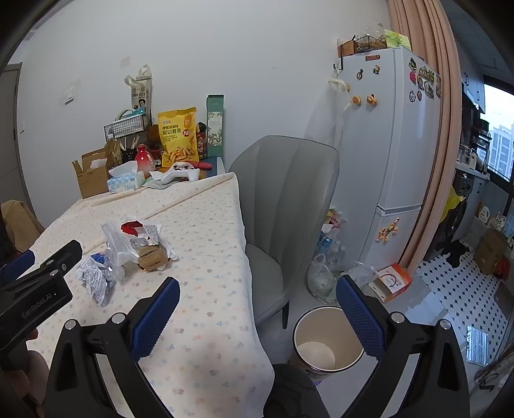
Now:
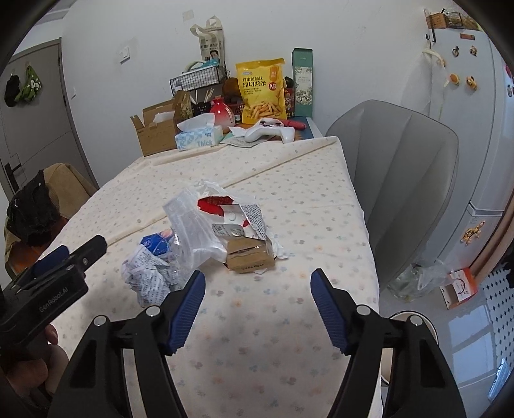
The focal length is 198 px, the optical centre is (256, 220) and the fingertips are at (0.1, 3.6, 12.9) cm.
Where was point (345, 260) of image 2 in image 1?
[218, 257]
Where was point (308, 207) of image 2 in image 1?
[198, 228]
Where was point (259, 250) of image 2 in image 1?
[156, 251]
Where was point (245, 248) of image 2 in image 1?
[148, 252]
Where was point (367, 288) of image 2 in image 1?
[234, 273]
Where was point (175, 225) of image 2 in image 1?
[107, 239]
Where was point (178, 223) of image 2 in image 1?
[109, 237]
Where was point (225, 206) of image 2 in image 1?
[137, 228]
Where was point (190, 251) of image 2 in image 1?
[117, 254]
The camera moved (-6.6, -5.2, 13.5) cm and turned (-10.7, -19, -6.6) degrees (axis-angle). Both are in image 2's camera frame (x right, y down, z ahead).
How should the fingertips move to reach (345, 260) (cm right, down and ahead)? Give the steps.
In image 1: (218, 257)
Lens distortion: too large to triangulate
Depth by eye ≈ 23.3 cm
Right of the camera ≈ 11.4 cm
Down from the camera ≈ 5.1 cm
Offset = (right, down, depth) − fingertips = (11.4, 5.1, 23.3) − (0.1, 3.6, 12.9) = (11.3, 1.5, 10.4) cm
Would closing now pinch that exact spot? no
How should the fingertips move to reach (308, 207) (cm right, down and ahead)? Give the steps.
In image 1: (198, 228)
Lens distortion: too large to triangulate
Depth by eye ≈ 31.9 cm
Right of the camera ≈ 8.5 cm
Down from the camera ≈ -2.2 cm
Offset = (right, down, depth) − fingertips = (8.5, -2.2, 31.9) − (0.1, 3.6, 12.9) = (8.4, -5.8, 19.0) cm
Would closing now pinch that exact spot? no
